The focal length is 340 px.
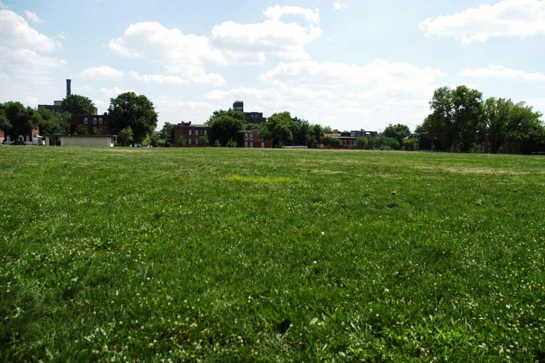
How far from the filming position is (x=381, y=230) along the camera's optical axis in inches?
295

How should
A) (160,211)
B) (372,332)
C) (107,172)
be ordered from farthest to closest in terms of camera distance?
1. (107,172)
2. (160,211)
3. (372,332)

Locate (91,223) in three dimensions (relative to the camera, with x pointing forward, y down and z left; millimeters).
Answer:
(7477, 930, 3984)

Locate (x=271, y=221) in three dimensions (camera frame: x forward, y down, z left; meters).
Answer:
(8.11, 0.96, 0.01)

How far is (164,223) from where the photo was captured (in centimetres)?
778

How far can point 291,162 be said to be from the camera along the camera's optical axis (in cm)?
2979

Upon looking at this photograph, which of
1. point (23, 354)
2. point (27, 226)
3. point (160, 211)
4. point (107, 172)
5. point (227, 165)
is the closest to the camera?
point (23, 354)

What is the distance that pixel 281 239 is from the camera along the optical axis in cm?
677

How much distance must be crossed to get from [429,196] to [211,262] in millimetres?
8999

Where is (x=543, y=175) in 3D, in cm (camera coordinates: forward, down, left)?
(1988, -35, -1620)

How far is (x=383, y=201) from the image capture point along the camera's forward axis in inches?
419

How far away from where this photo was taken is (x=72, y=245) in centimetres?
605

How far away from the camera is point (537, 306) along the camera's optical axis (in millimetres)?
4248

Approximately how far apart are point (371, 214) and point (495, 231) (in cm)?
279

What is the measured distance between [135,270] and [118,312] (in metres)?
1.20

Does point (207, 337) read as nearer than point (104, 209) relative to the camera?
Yes

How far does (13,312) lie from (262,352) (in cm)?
283

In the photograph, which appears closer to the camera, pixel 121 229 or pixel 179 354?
pixel 179 354

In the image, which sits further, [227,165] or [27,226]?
[227,165]

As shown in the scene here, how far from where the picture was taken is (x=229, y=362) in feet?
10.8

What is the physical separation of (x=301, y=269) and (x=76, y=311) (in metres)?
3.10

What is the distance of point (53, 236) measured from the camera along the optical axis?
6.51 metres

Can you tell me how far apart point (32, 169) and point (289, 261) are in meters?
16.6
